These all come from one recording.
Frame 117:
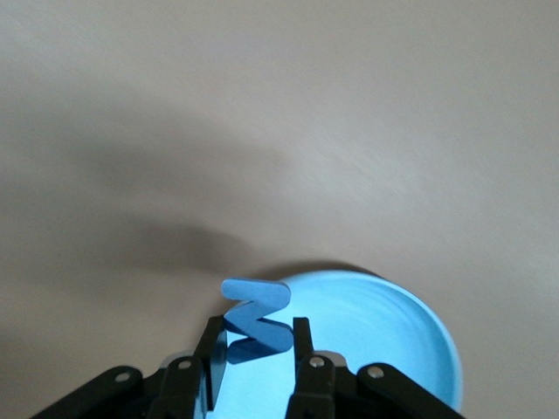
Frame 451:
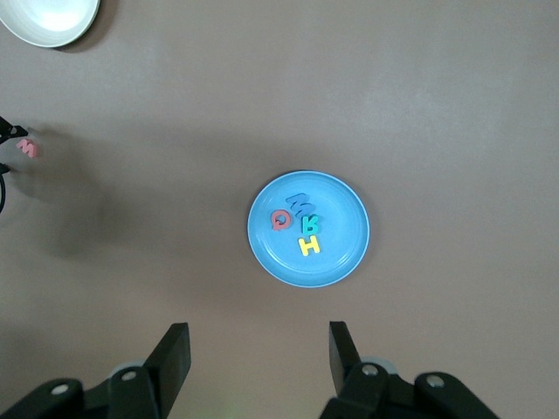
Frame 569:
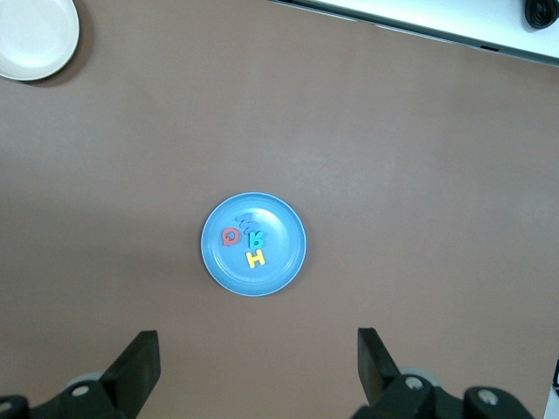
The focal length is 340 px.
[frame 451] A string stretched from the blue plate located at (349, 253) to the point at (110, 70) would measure 50.5 centimetres.
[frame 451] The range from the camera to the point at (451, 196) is 52.5 centimetres.
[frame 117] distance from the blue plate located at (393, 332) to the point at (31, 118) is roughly 29.6 centimetres
